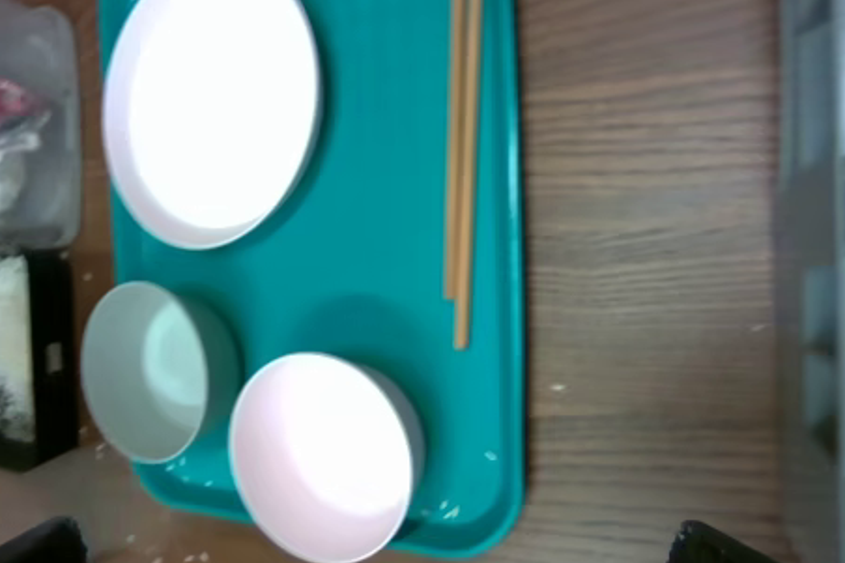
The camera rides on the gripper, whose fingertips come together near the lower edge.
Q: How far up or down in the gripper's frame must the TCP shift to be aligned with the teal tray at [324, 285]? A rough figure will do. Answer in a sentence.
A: The up/down move of the end effector in its own frame that lines it up with the teal tray at [324, 285] is 6 cm down.
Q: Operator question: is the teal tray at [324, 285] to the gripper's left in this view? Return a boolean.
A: True
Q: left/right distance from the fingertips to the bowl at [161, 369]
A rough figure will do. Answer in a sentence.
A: Lining my fingers up with the bowl at [161, 369] takes a sideways move of 16 cm left.
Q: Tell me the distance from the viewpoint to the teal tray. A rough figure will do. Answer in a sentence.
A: The distance from the camera to the teal tray comes out to 38 cm.
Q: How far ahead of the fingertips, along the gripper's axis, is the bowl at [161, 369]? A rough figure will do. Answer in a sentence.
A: The fingertips would come level with the bowl at [161, 369] after a forward move of 33 cm.
